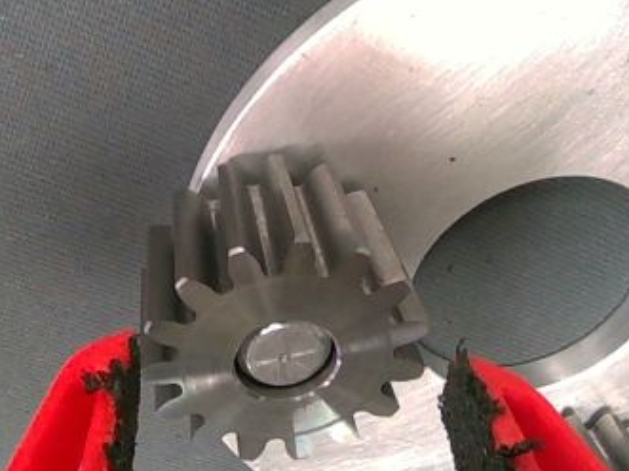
> The gear at (291, 373) is how far from the camera in millimetres? No need to be exact.
105 mm
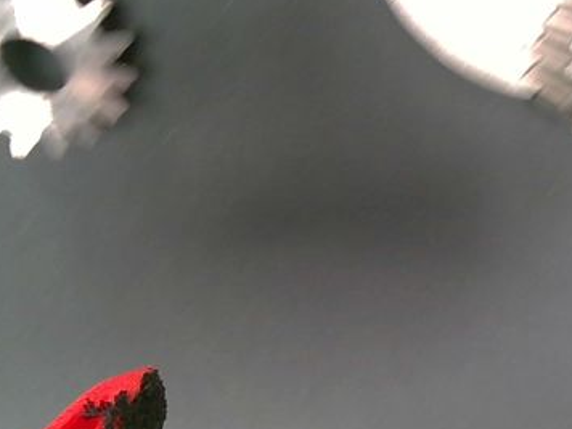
> The loose small silver smaller gear at (29, 58) is how far from the camera in millimetres? No need to be exact.
163 mm
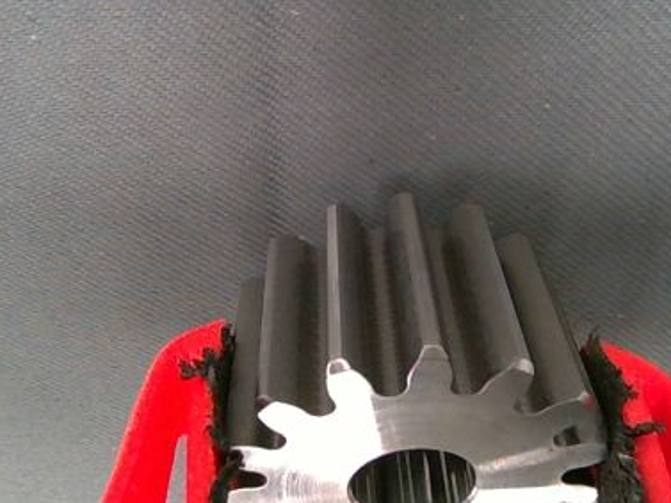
> The larger gear at (410, 416) is how far from the camera in millimetres? No need to be exact.
79 mm
